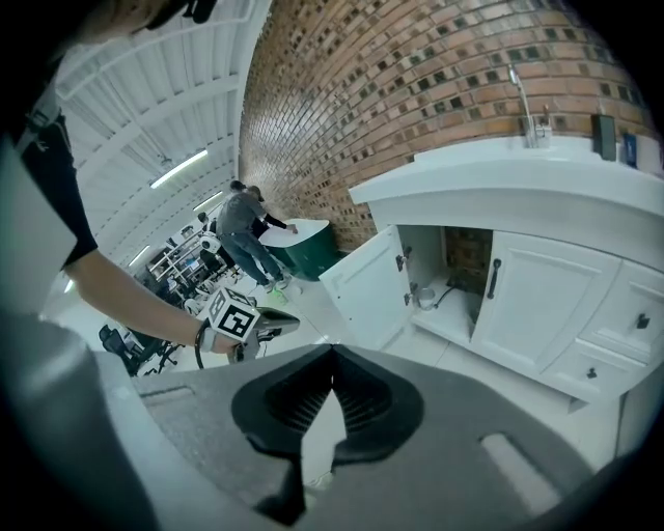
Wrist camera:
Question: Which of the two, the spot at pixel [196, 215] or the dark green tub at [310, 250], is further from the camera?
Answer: spot at pixel [196, 215]

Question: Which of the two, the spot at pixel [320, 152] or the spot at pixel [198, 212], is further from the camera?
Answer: spot at pixel [198, 212]

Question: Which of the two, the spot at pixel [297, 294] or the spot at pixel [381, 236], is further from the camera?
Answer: spot at pixel [297, 294]

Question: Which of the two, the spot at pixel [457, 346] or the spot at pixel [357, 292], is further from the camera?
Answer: spot at pixel [457, 346]

